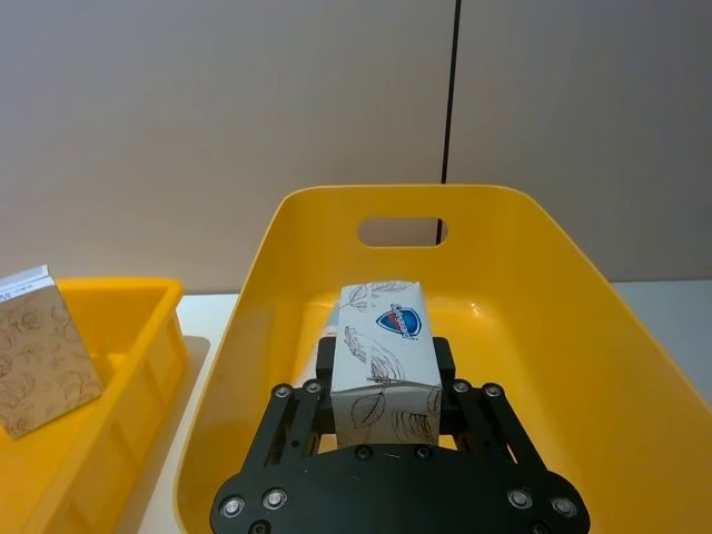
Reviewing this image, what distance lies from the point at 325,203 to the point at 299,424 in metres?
0.256

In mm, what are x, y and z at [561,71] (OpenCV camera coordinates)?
(160, -154, 342)

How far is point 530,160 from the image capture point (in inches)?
15.01

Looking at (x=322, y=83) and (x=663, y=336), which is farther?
(x=663, y=336)

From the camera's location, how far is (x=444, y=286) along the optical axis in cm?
41.3

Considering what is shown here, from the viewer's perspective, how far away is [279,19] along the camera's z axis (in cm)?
31.8

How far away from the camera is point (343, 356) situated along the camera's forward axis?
150mm

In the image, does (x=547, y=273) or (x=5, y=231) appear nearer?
(x=547, y=273)

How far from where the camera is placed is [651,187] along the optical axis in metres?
0.396

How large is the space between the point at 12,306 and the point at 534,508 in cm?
30.4

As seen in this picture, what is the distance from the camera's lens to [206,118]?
1.162 feet

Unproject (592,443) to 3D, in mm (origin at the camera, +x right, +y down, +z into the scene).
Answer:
(135, 101, 249)

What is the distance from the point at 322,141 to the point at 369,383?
269mm

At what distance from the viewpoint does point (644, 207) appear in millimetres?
407

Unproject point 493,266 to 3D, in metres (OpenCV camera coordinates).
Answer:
(0.122, 0.000, 0.394)

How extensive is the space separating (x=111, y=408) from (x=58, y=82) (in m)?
0.262

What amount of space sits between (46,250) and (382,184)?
1.079ft

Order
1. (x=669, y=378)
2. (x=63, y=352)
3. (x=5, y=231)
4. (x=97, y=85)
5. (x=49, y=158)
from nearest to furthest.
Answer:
(x=669, y=378) < (x=63, y=352) < (x=97, y=85) < (x=49, y=158) < (x=5, y=231)

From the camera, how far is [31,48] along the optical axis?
323mm

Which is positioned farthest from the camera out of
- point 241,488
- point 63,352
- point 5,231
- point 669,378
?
point 5,231

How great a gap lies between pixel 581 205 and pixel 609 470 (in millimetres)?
251

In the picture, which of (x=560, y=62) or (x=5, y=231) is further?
(x=5, y=231)

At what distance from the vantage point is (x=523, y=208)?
1.157 ft
